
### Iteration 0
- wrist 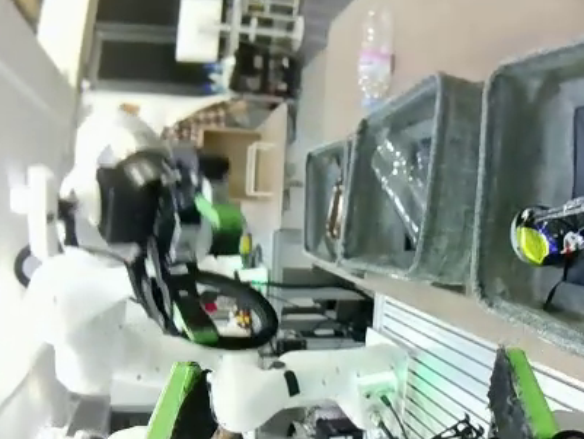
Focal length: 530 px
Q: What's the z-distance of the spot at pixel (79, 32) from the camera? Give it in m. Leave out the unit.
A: 4.89
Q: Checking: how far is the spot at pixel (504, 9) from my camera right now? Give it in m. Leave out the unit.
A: 0.55
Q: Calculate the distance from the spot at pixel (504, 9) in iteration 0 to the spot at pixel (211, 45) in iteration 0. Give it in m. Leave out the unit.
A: 5.06

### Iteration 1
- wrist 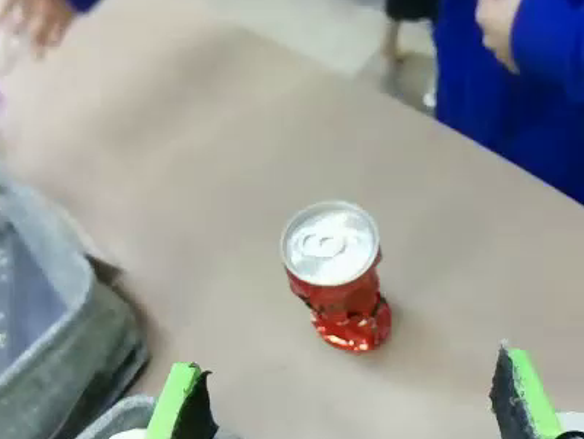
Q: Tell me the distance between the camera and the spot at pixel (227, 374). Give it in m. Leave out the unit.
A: 0.38
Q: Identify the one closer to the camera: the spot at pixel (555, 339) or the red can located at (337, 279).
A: red can located at (337, 279)
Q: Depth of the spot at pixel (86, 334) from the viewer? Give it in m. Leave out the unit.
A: 0.33
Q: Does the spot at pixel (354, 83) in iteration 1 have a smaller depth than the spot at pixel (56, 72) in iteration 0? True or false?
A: True.
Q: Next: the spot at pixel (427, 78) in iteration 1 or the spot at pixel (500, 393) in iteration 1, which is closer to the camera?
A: spot at pixel (500, 393) in iteration 1
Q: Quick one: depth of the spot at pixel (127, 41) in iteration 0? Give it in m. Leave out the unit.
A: 5.36
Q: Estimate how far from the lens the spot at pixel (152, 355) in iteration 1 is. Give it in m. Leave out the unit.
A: 0.40
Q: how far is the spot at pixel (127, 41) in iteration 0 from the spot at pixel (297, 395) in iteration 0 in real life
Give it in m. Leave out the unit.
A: 5.19
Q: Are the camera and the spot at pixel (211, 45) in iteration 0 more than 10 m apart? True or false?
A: False.
